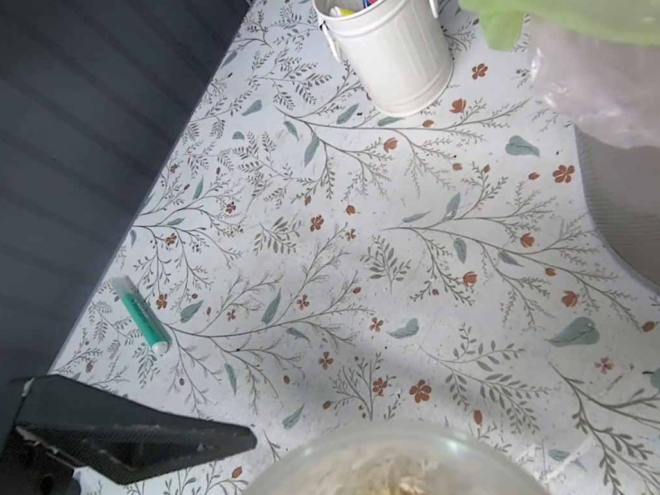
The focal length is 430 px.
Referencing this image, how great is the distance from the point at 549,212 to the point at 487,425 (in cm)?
16.3

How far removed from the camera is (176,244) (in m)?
0.556

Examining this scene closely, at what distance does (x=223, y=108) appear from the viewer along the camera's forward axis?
2.047ft

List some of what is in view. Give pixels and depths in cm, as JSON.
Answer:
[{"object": "white ribbed mug", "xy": [395, 61], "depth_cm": 39.0}]

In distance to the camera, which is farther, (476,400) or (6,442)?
(476,400)

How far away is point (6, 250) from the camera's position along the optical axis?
58.0cm

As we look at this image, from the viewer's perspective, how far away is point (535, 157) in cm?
35.1

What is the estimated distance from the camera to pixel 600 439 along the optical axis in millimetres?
246

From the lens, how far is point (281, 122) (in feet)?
1.793

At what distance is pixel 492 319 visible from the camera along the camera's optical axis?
1.035ft

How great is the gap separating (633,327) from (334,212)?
0.282 metres

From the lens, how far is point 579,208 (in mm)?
314

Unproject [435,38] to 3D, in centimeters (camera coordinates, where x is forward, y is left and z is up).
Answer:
(40.0, -9.9, 17.6)

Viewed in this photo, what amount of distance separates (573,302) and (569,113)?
0.169 m

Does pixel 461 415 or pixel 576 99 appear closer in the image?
pixel 576 99

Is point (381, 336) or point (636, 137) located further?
point (381, 336)

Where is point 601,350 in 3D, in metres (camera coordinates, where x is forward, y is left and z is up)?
(0.266, -0.186, -0.065)

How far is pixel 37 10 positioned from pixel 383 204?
0.452 m
